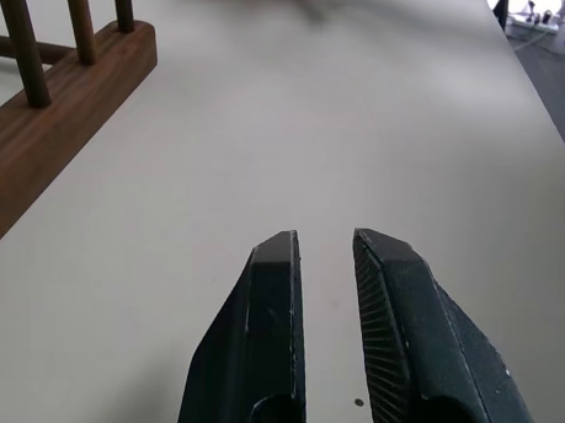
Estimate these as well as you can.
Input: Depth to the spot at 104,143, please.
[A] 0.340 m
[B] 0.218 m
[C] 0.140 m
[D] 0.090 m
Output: B
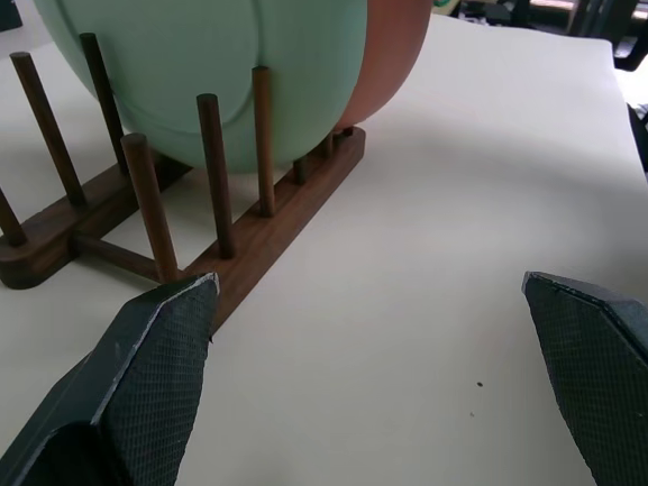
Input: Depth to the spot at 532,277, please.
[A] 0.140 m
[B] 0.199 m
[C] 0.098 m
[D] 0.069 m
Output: C
